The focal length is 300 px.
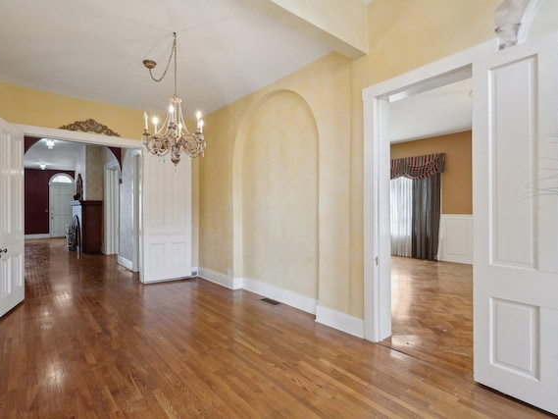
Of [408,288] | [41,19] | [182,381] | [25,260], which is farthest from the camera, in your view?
[25,260]

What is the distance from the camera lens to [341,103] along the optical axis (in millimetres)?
3243

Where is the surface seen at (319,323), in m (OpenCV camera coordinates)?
(0.44, 1.27, 3.39)

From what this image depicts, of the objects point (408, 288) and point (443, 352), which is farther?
point (408, 288)

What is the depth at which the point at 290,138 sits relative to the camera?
4.05 meters

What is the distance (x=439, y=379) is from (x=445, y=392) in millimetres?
168

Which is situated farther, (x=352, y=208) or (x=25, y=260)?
(x=25, y=260)

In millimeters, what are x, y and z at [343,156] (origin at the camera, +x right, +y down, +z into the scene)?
(678, -559, 3207)

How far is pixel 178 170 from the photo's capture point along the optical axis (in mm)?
5505

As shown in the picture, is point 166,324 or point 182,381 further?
point 166,324

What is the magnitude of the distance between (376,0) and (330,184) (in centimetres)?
180

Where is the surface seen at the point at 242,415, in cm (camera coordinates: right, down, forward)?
(-23, 128, 186)

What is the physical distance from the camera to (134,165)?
6027mm

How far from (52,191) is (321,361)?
48.2 ft

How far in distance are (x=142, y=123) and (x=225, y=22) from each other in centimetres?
294

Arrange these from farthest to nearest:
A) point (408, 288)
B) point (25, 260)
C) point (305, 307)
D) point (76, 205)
point (76, 205)
point (25, 260)
point (408, 288)
point (305, 307)

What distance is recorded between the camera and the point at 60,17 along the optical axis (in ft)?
8.75

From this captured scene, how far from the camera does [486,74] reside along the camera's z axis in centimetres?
214

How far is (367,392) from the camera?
2127 millimetres

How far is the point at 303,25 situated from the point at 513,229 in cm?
214

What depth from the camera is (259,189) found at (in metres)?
4.60

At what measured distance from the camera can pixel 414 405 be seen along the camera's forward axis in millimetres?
1987

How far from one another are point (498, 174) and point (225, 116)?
407 centimetres
